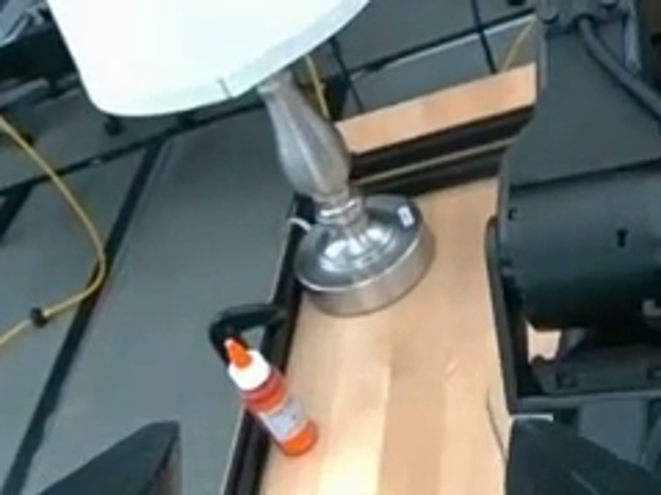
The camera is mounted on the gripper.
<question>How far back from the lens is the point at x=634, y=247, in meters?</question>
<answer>About 0.314 m from the camera.</answer>
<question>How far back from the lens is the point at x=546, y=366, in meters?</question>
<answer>About 0.337 m from the camera.</answer>
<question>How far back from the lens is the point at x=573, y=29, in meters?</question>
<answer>About 0.373 m from the camera.</answer>
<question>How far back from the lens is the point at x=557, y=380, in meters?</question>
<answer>About 0.331 m from the camera.</answer>
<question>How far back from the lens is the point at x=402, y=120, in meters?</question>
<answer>About 1.005 m from the camera.</answer>
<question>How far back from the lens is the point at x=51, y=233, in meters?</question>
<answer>About 3.277 m from the camera.</answer>
